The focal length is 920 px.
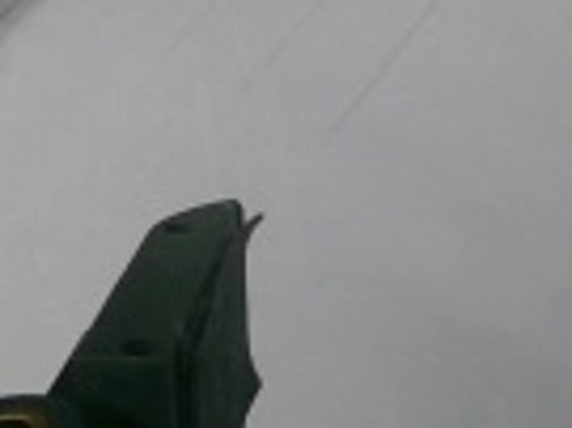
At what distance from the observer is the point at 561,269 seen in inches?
7.45

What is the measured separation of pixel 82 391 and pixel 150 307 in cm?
1.1

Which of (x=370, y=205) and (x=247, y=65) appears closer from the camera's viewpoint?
(x=370, y=205)

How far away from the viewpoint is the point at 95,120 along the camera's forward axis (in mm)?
255

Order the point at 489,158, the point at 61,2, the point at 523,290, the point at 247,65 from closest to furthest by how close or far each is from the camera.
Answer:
the point at 523,290, the point at 489,158, the point at 247,65, the point at 61,2

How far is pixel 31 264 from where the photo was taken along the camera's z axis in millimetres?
233

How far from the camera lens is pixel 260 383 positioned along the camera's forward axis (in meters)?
0.191

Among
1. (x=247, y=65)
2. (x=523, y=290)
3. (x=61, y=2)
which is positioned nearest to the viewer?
(x=523, y=290)

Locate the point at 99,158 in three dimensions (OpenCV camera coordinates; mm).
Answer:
(-48, -14, 247)

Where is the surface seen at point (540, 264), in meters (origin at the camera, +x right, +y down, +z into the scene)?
(0.054, 0.011, 0.191)

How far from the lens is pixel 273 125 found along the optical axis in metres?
0.235

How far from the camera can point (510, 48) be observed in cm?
22.6

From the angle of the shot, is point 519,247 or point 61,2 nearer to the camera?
point 519,247

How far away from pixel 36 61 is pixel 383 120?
111 millimetres

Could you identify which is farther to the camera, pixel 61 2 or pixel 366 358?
pixel 61 2

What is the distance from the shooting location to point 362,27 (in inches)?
9.65

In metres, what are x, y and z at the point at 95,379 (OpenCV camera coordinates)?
(-0.015, 0.014, 0.076)

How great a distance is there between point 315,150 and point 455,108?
35 millimetres

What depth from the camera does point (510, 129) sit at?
213 millimetres

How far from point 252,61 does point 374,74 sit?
0.035 metres

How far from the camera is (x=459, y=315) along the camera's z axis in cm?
19.1

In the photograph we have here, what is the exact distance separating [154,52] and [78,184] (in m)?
0.045

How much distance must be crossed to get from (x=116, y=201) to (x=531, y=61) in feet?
0.356
